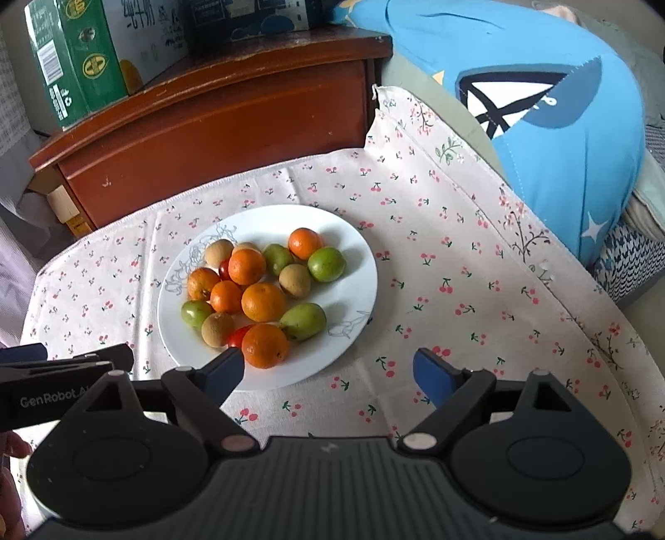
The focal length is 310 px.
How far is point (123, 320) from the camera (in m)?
0.278
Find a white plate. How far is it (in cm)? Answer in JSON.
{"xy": [347, 298], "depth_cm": 25.7}
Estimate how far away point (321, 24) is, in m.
0.414
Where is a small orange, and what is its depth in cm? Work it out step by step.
Pixel: (227, 295)
Endpoints: (225, 312), (226, 280)
Apparent size = sqrt((226 - 225)^2 + (312 - 280)^2) = 32 px
True size: about 2.7 cm
Depth = focal length * true size / apparent size = 310 * 2.7 / 32 = 26.2 cm
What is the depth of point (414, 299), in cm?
26.2
